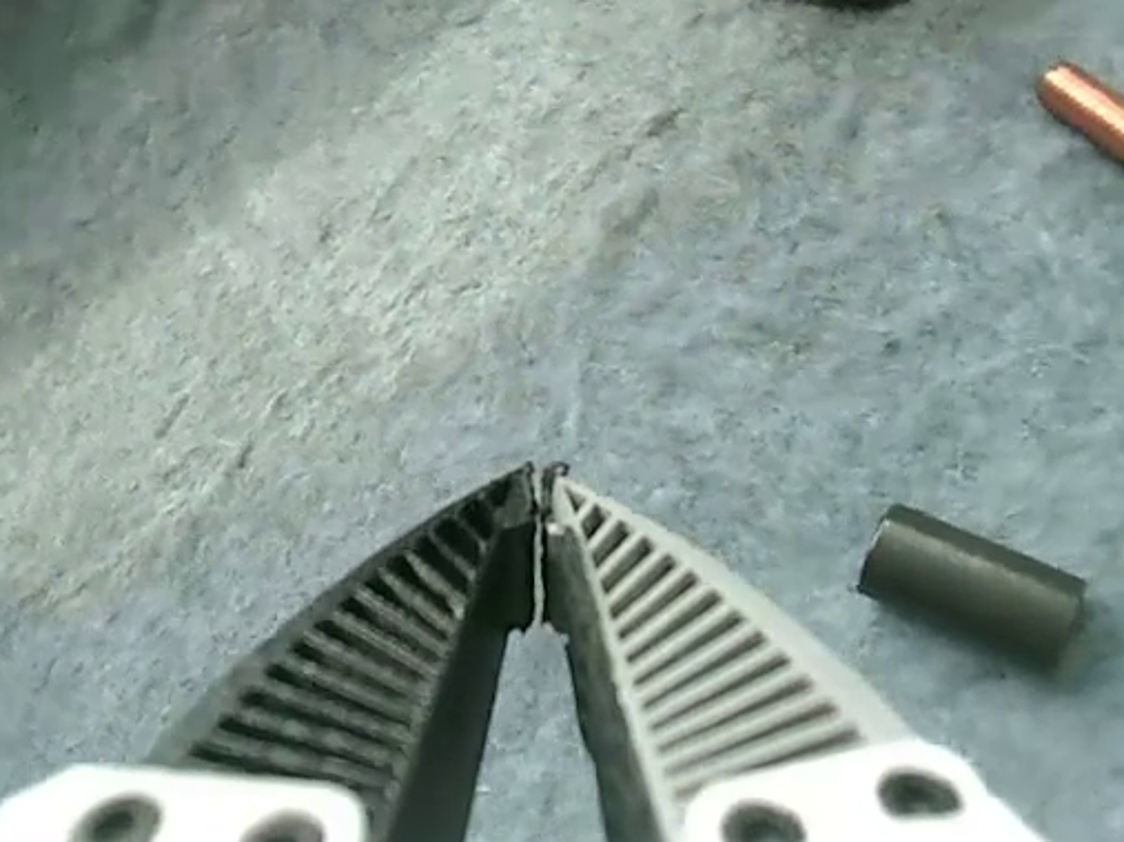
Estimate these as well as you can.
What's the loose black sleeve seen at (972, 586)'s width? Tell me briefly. The true width of the loose black sleeve seen at (972, 586) is 0.6 inches.
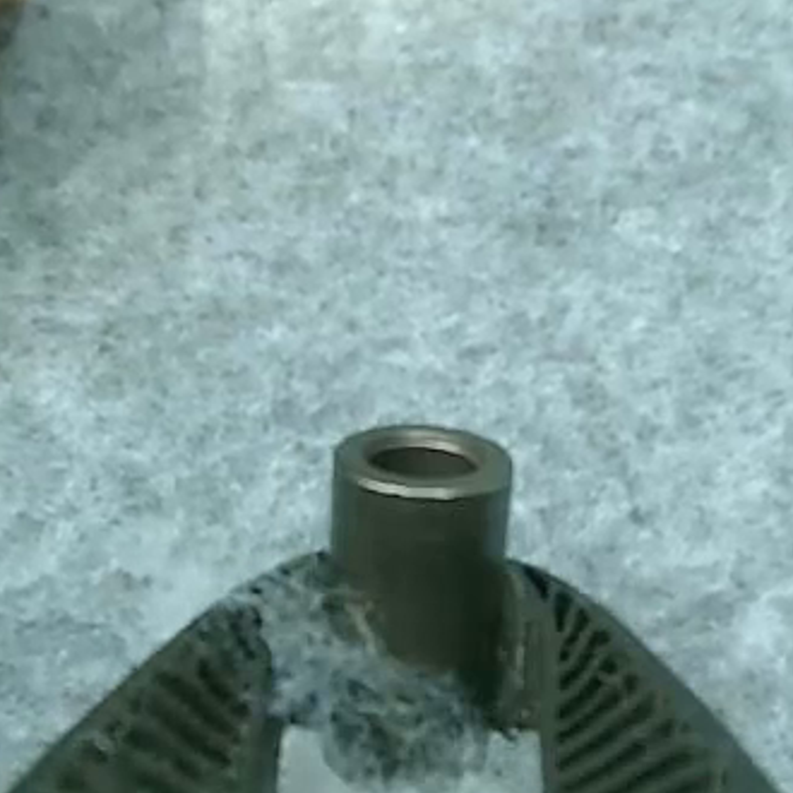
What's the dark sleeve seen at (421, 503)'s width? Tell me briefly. The true width of the dark sleeve seen at (421, 503) is 0.7 inches.
